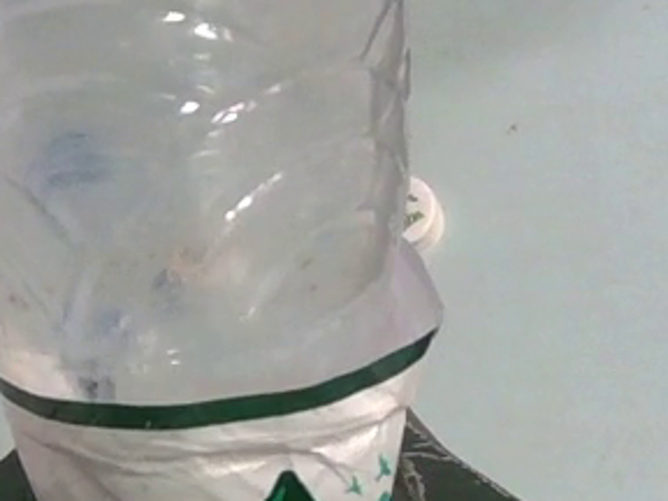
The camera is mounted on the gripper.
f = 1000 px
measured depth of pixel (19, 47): 8.3 centimeters
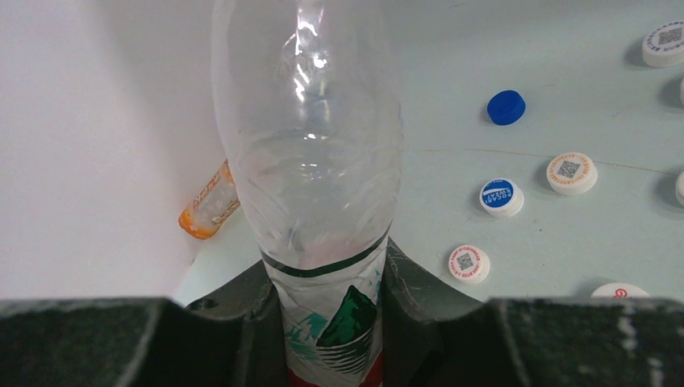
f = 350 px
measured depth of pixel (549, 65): 30.2 centimeters
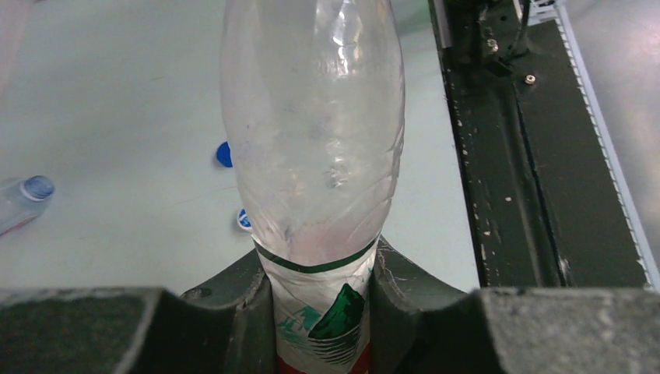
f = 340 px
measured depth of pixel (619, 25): 34.0 centimeters
